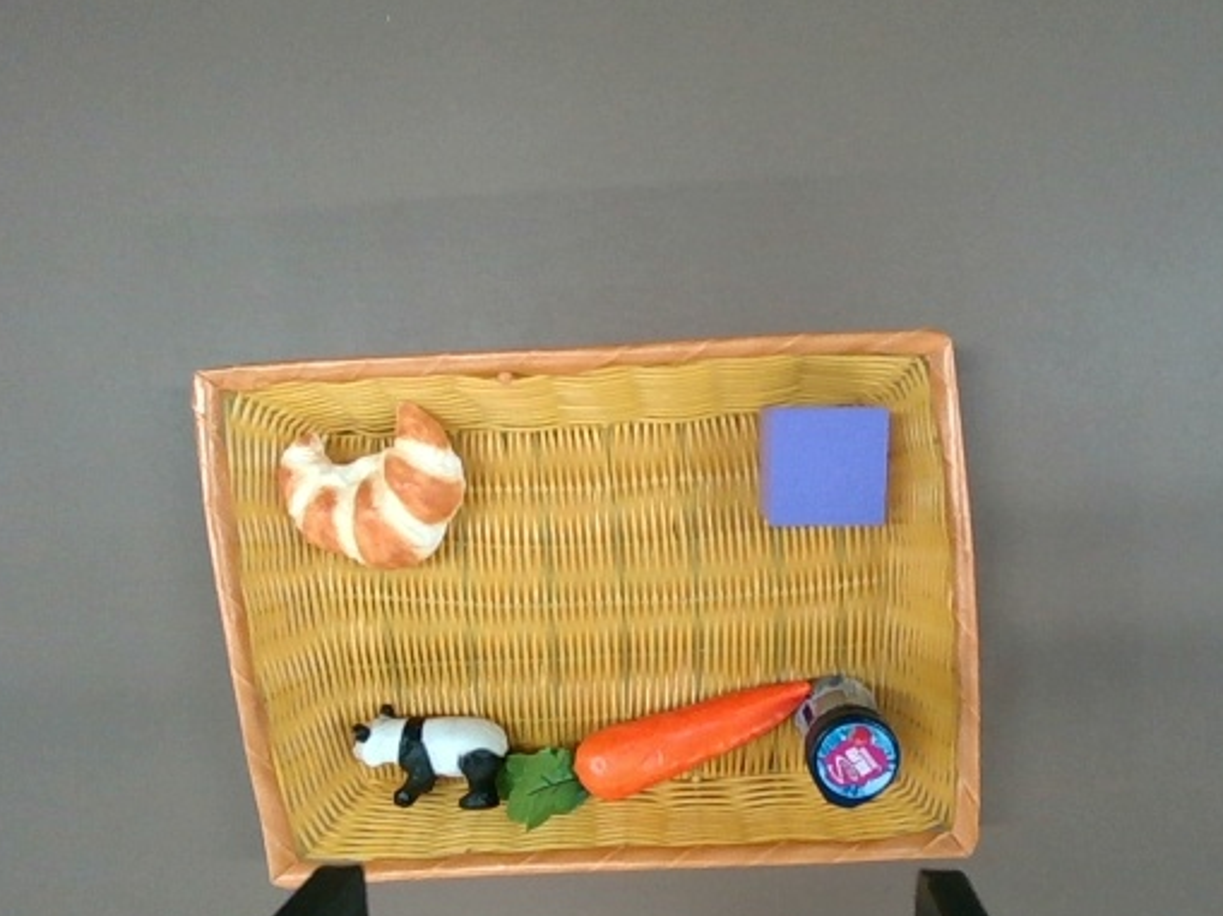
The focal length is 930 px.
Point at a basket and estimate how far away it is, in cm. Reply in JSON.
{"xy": [613, 580], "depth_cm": 55.0}
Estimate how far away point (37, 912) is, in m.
0.585
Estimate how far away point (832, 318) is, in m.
0.535
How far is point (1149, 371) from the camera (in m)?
0.539
